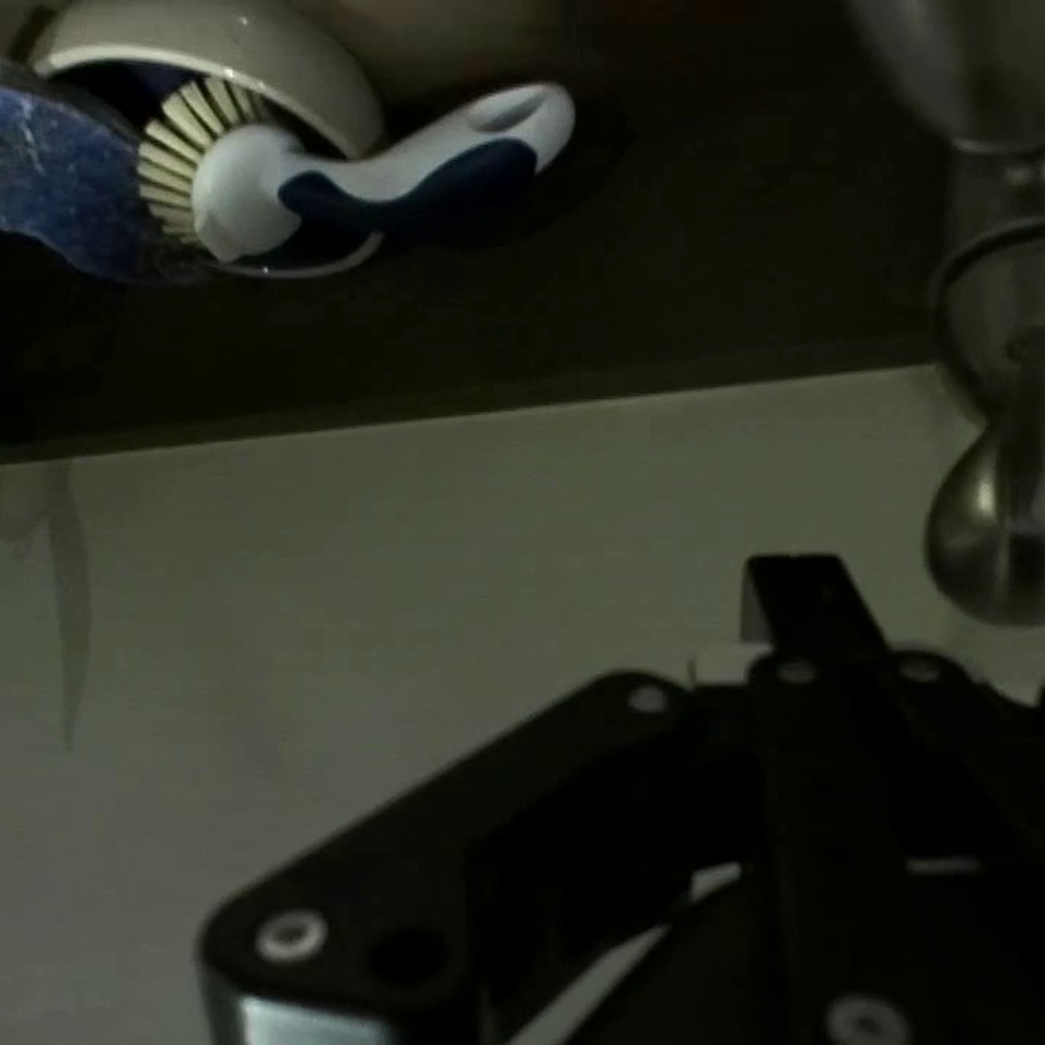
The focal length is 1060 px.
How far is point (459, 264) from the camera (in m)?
0.42
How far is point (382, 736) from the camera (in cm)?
39.2
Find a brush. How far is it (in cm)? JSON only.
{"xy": [232, 183], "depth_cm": 37.2}
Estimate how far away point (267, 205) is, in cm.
38.1
